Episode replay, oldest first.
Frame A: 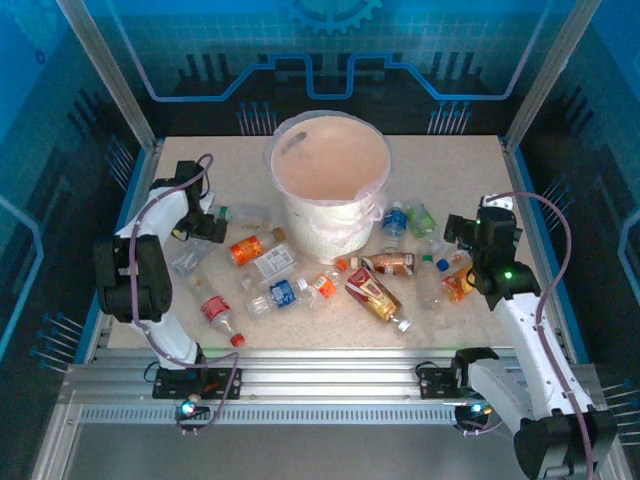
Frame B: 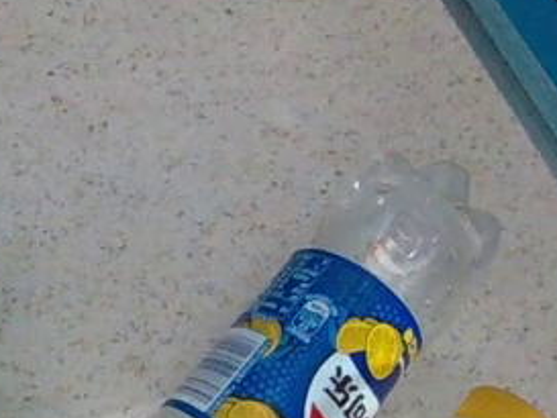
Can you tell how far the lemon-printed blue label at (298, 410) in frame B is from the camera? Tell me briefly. Depth: 254 mm.
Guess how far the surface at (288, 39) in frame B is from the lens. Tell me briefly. Roughly 406 mm.
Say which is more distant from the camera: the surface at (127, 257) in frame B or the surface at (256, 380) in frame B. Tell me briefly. Farther: the surface at (127, 257) in frame B
